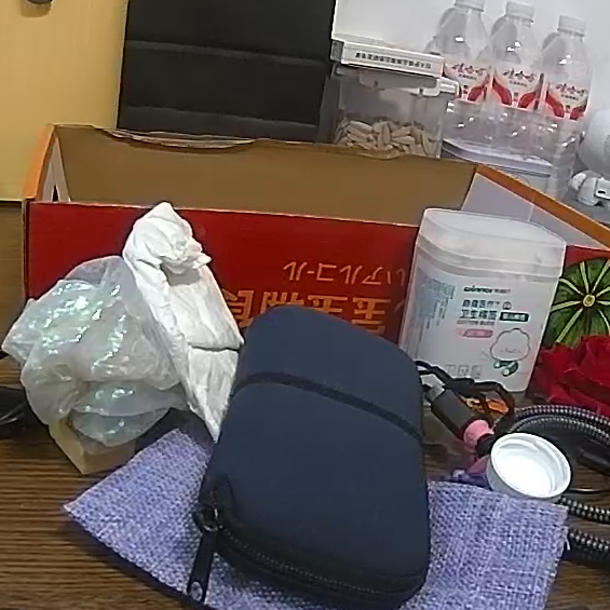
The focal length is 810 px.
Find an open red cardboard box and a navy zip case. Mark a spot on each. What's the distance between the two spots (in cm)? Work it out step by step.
Open red cardboard box: pixel (289, 257), depth ≈ 36.2 cm
Navy zip case: pixel (321, 479), depth ≈ 23.6 cm
Difference in the image plane ≈ 9.1 cm
Depth difference = 36.2 - 23.6 = 12.6 cm
Total distance = √(difference in the image plane² + depth difference²) = √(9.1² + 12.6²) = 15.5 cm
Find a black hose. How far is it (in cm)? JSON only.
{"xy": [609, 442], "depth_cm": 32.8}
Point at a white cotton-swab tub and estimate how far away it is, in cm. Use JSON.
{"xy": [479, 310], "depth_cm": 34.6}
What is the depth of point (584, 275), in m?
0.403
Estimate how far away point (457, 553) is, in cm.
25.3
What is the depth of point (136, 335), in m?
0.253
